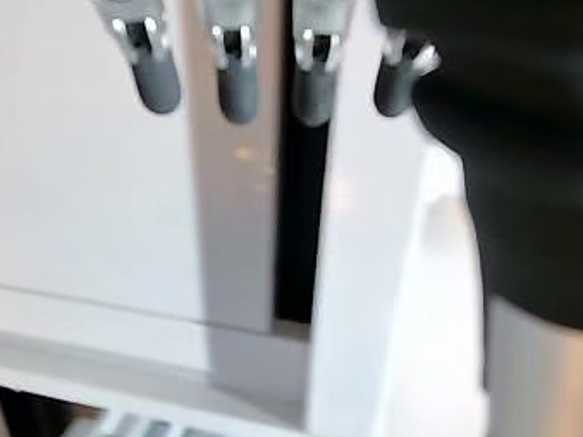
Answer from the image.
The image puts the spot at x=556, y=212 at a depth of 0.056 metres.
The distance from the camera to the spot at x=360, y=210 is 0.263 metres.
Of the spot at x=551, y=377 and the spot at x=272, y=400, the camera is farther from the spot at x=272, y=400.
